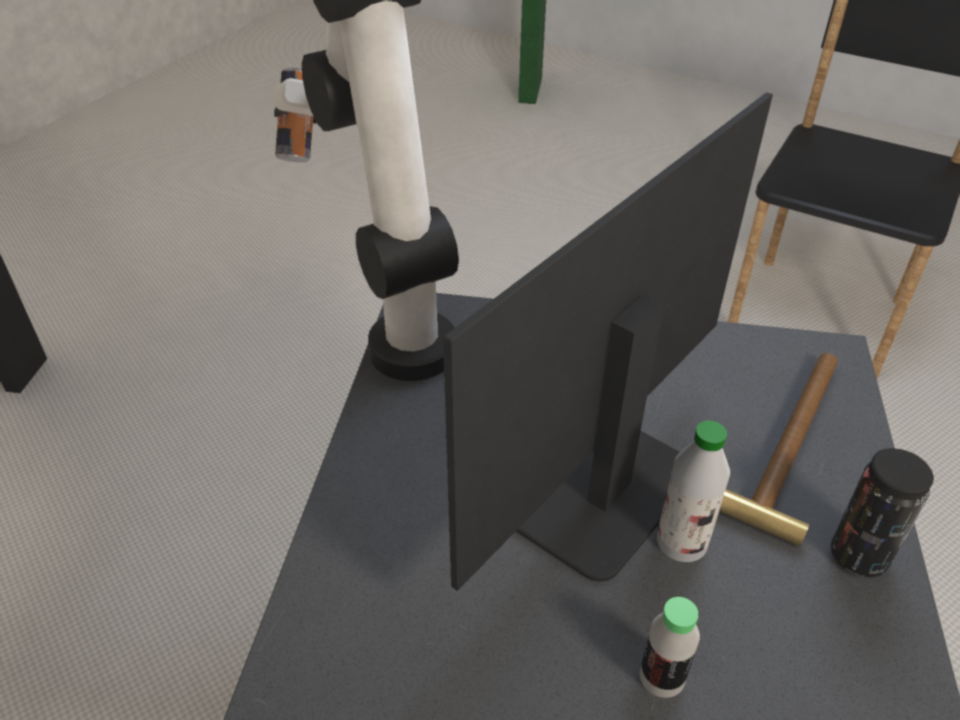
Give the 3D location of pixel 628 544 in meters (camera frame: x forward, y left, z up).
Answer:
(0.963, -0.165, -0.205)

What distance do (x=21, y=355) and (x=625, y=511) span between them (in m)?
1.815

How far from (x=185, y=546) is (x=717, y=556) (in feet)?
4.271

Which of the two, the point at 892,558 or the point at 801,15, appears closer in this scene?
the point at 892,558

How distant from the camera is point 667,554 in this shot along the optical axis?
0.963m

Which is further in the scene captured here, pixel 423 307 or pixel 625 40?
pixel 625 40

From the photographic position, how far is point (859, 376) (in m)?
1.181

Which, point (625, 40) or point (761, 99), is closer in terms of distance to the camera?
point (761, 99)

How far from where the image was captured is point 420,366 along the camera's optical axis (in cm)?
114.9

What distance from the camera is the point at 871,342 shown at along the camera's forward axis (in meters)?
2.391

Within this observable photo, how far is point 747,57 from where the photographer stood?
3476 mm

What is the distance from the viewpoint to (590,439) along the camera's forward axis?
92.9 cm

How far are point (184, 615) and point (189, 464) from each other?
411mm

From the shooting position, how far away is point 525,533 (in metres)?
0.975

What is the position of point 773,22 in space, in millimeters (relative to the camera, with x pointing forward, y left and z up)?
(3348, -1133, 1303)

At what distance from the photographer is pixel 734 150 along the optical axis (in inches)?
34.90

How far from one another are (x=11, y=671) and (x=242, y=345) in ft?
3.223
